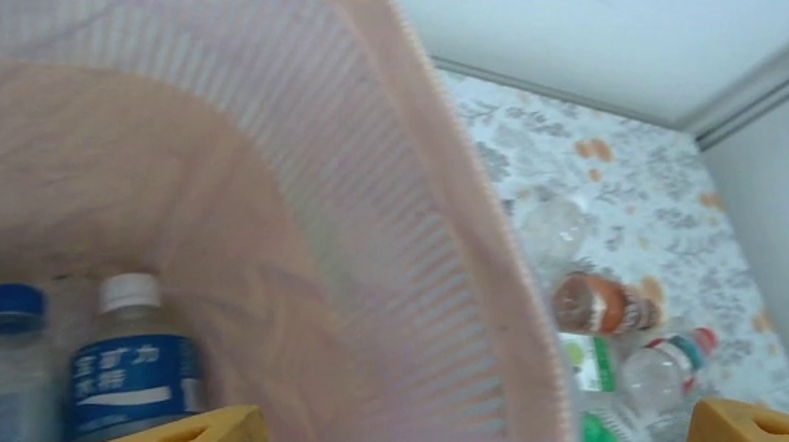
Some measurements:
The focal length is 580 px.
Q1. When adding a border on one side to centre the blue-labelled bottle at pixel (136, 380), which side gets the border, left or right?
A1. left

Q2. Which way, right or left, should the robot turn its wrist to bring the blue cap at pixel (27, 304) to the middle of the picture?
A2. left

Q3. Treating the image as a 2D array with row 0 at the bottom, is the blue-labelled bottle at pixel (136, 380) in a lower-numbered row than the blue cap at pixel (27, 304)?
A3. yes

Q4. If the gripper moved sideways into the blue cap at pixel (27, 304), which side of the gripper, left or right, would lead into the contact, as the camera sees it?
A4. left

